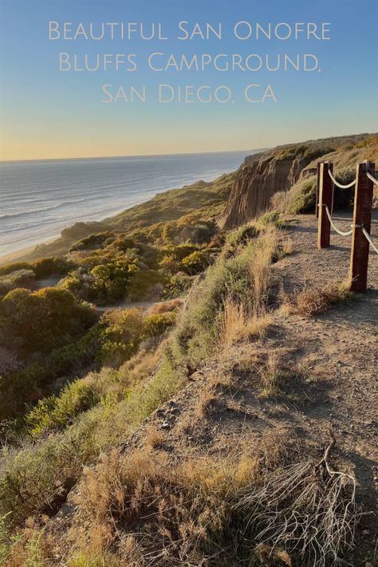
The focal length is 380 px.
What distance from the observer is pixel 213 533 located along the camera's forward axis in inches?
91.7

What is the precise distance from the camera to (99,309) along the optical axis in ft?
48.3

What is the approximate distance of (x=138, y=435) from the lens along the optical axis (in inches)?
140

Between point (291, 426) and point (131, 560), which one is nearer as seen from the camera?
point (131, 560)

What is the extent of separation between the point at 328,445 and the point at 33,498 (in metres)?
2.65

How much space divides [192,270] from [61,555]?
1576cm

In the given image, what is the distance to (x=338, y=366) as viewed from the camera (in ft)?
12.8

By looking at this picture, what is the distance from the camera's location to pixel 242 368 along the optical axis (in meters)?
4.07

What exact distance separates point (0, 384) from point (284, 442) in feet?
28.6

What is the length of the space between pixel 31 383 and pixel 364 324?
319 inches

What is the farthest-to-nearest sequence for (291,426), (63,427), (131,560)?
(63,427)
(291,426)
(131,560)

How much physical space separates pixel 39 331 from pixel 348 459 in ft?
37.0

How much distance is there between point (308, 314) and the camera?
5090 millimetres

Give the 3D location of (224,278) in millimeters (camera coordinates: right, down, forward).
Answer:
(612, -83, 6637)

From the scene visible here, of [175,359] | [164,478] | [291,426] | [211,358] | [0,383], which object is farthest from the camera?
[0,383]

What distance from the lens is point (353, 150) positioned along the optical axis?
23.5 meters

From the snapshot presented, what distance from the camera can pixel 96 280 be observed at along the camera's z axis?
56.0 feet

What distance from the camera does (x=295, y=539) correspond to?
7.38 ft

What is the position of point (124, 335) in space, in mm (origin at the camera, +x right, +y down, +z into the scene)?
(-1882, 1501, 11133)

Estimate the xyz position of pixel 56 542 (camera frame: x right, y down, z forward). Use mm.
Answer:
(-917, 1789, 2654)

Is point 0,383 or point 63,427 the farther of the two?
point 0,383

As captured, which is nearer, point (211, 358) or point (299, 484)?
point (299, 484)

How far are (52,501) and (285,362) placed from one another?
8.41 ft
